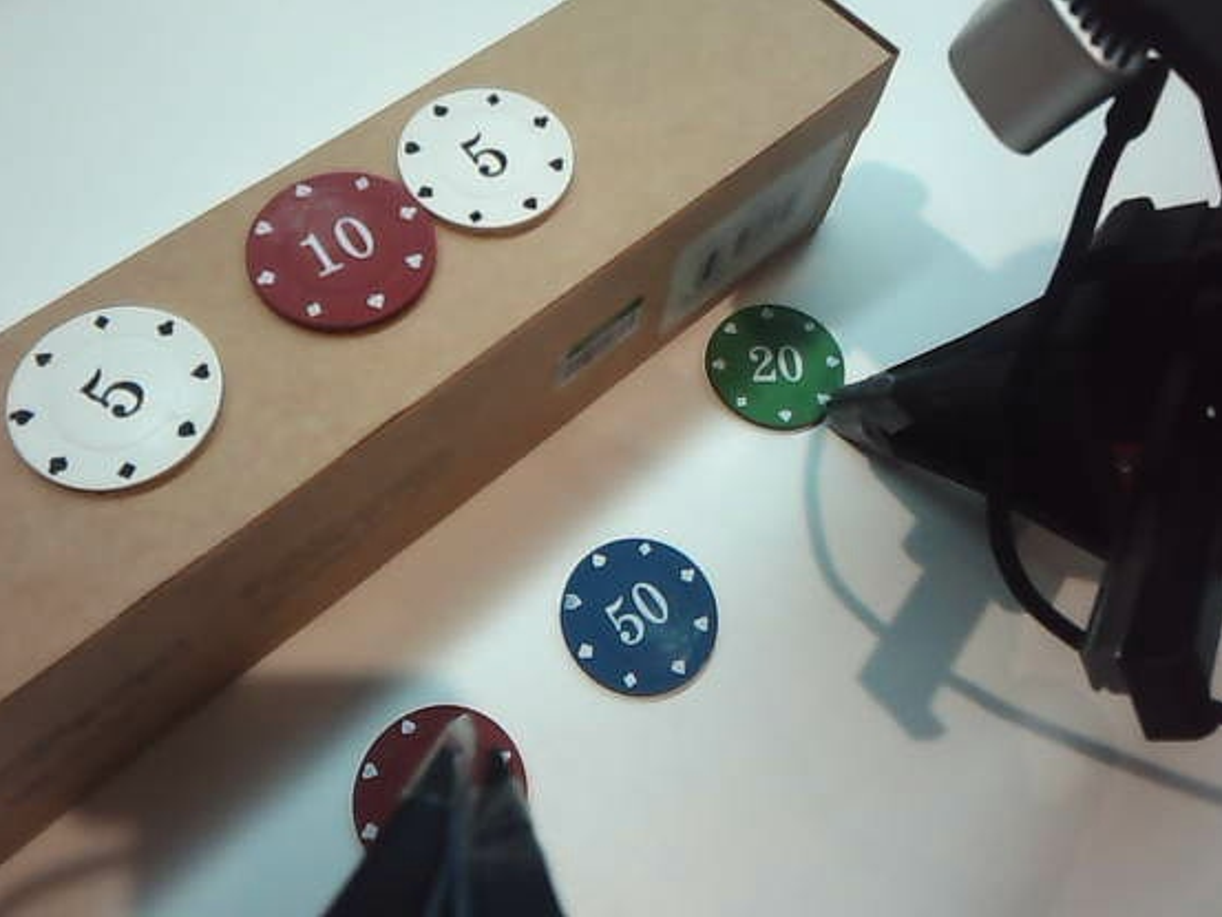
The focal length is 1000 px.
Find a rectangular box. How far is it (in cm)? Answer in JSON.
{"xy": [36, 624], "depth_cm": 17.0}
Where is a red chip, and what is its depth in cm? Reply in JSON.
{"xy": [339, 248], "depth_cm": 20.5}
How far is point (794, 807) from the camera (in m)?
0.228
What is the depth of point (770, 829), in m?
0.226
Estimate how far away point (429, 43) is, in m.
0.324
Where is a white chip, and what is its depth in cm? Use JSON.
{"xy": [113, 396], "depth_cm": 18.7}
